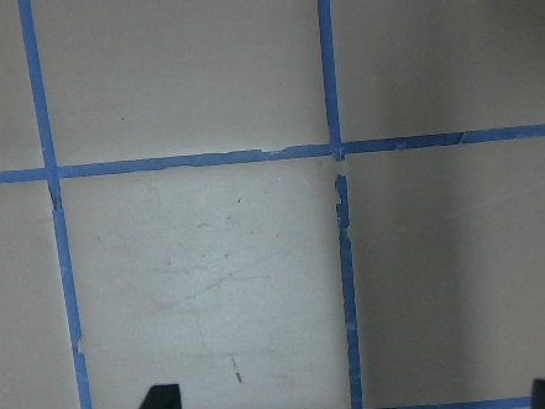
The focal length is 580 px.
Point column 115, row 334 has a depth from the camera of 51.3 cm.
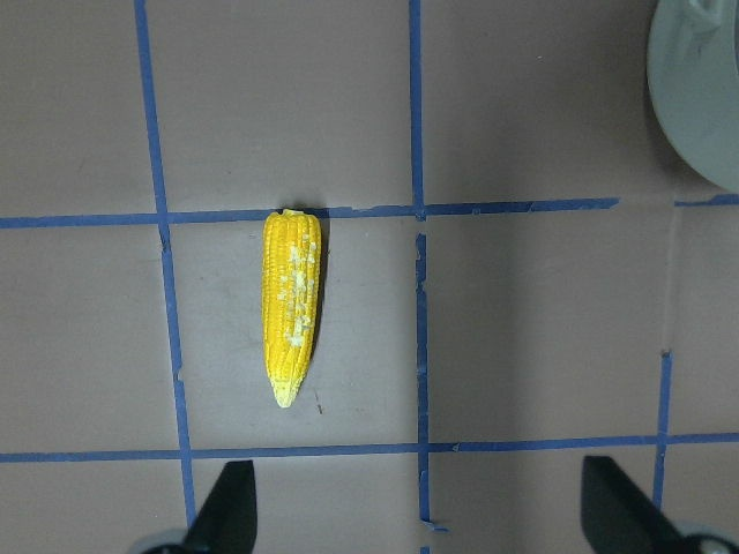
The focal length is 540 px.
Point column 665, row 309 has a depth from the camera of 51.4 cm.
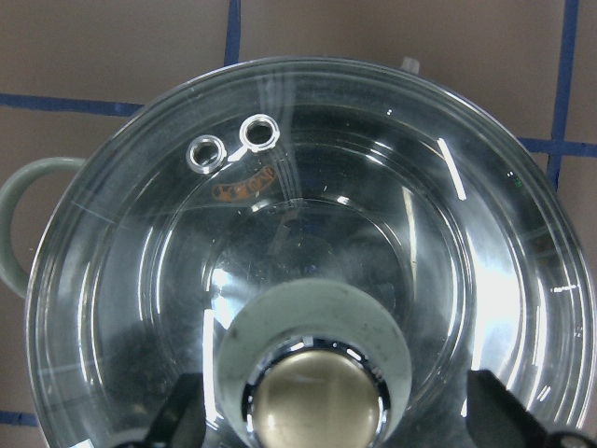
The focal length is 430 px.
Point column 194, row 33 has a depth from the camera of 30.8 cm.
